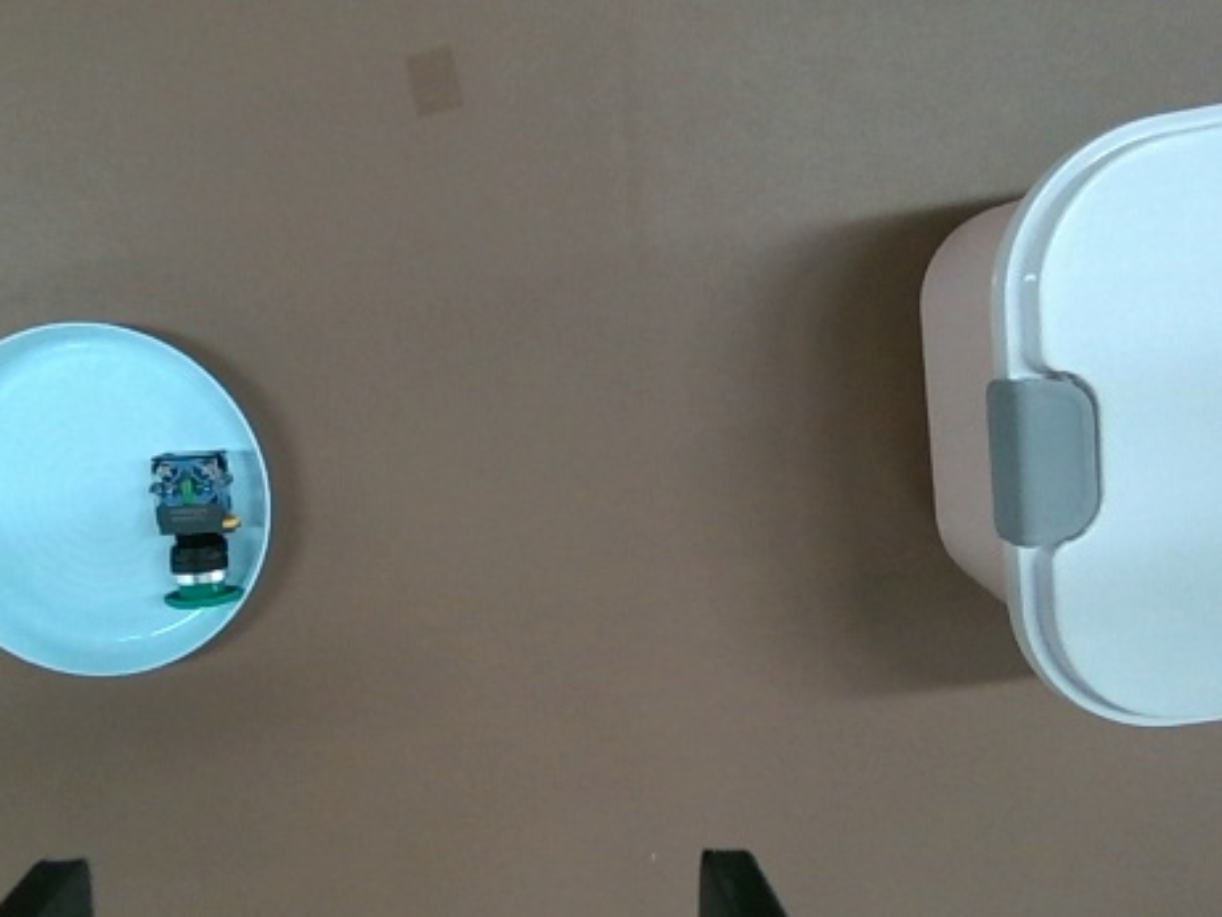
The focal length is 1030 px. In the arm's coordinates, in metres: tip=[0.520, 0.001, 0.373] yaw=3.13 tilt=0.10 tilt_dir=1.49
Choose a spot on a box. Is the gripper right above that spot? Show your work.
Box: pixel (1162, 406)
Going straight down, the gripper lands at: (451, 465)
Offset right in the picture ≈ 0.271 m
Offset up in the picture ≈ 0.042 m
Picture right, in the arm's axes = (cos(yaw), sin(yaw)) = (cos(3.13), sin(3.13)) = (-1.000, 0.012)
Picture up, in the arm's axes = (-sin(yaw), cos(yaw)) = (-0.012, -1.000)
Move = offset right × picture right + offset up × picture up = 0.271 × (-1.000, 0.012) + 0.042 × (-0.012, -1.000) = (-0.272, -0.039) m
Target = tip + move = (0.520, 0.001) + (-0.272, -0.039) = (0.248, -0.038) m
Length of the move = √((-0.272)² + (-0.039)²) = 0.275 m
Lined up (within 0.02 m)? 0.275 ≥ 0.02, so no
